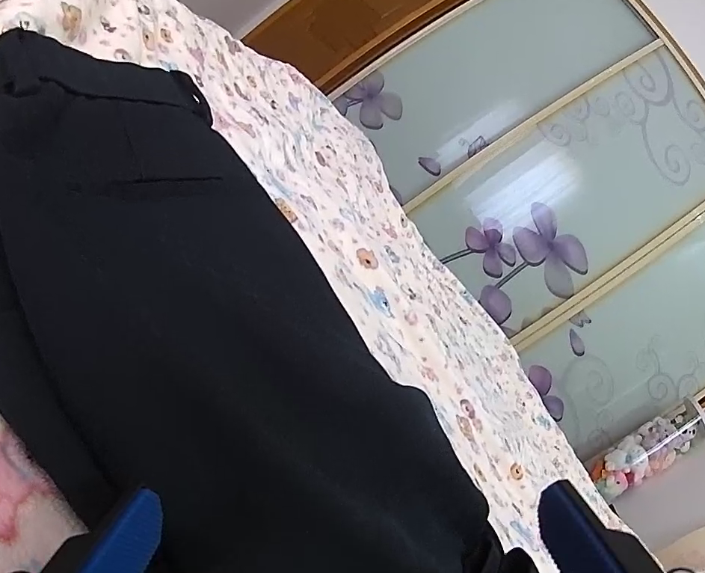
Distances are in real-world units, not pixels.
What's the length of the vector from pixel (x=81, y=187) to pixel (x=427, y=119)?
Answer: That's roughly 7ft.
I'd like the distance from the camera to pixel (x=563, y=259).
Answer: Its depth is about 7ft.
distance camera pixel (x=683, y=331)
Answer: Looks like 6ft.
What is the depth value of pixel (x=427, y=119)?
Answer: It's about 7ft away.
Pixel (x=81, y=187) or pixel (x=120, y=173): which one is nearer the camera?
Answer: Should be pixel (x=81, y=187).
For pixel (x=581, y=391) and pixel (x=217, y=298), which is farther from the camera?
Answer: Pixel (x=581, y=391), I'd say.
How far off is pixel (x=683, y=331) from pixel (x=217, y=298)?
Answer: My estimate is 8ft.
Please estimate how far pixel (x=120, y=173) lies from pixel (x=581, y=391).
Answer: It comes to 8ft.
